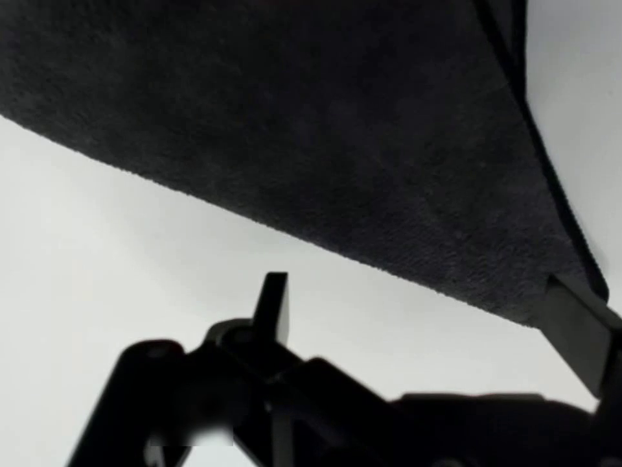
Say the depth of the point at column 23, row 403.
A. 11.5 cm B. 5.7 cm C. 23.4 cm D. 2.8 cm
C
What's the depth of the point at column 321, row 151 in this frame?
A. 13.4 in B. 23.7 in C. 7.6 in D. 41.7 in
C
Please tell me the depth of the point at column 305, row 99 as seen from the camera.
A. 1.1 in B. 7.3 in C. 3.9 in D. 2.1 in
B
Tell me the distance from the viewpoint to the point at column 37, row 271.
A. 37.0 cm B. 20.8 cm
B
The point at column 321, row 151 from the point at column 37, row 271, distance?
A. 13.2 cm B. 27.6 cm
A
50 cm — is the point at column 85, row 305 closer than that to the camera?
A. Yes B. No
A
